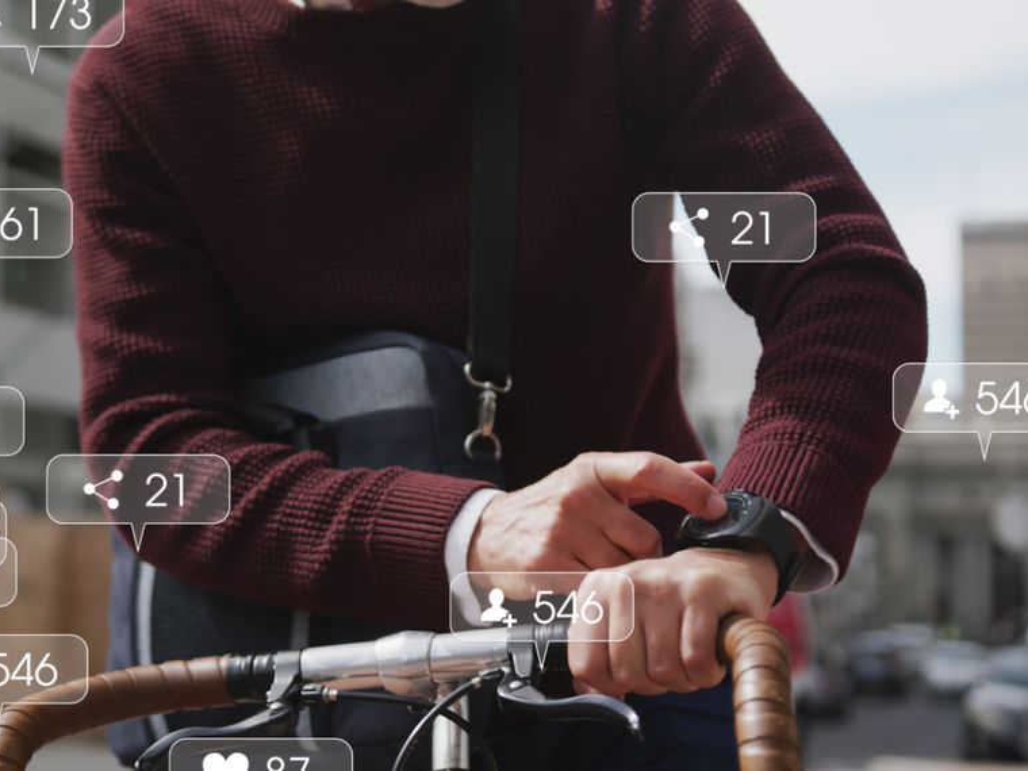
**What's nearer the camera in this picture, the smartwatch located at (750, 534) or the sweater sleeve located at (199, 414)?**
The smartwatch is closer to the camera.

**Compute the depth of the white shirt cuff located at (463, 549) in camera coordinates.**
That's 1.38 meters.

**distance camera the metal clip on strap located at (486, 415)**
About 1.47 meters.

